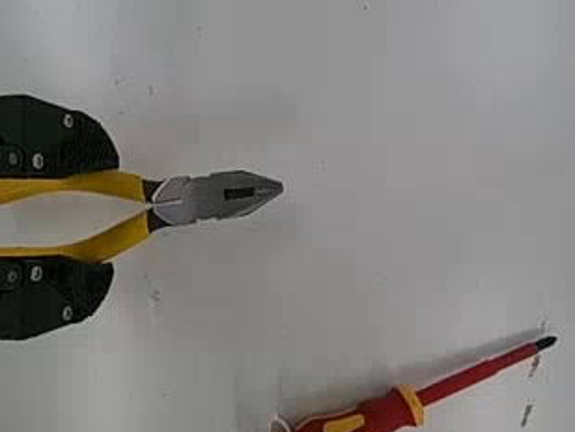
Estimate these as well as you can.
- Is the distance from the camera to the combination pliers at (217, 195) smaller than the distance from the camera to point (64, 32)? Return a boolean.
- True
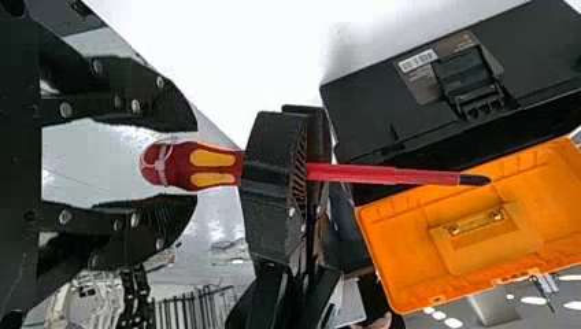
- Is the distance from the camera to the white barcode at (418, 61) smaller than the distance from the camera to point (170, 299)? Return a boolean.
- True
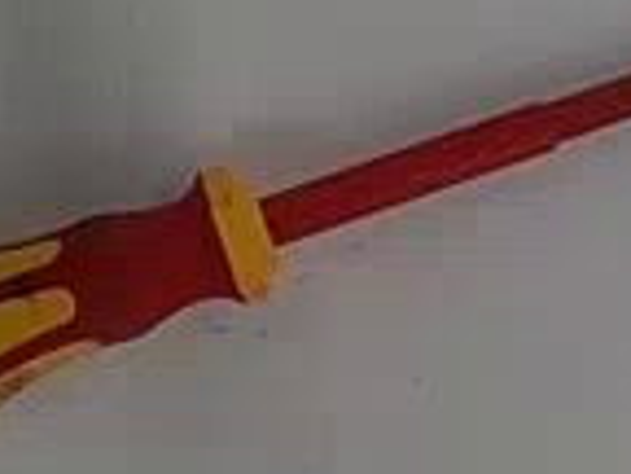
- Is the distance from the camera to point (598, 388) smaller than the distance from the camera to the screwdriver at (133, 256)? Return a boolean.
- False
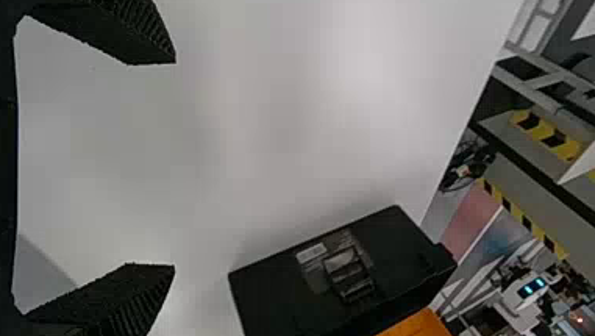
- Is the distance from the camera to the toolbox at (345, 283) smaller than the distance from the camera to point (520, 113)? Return a boolean.
- True
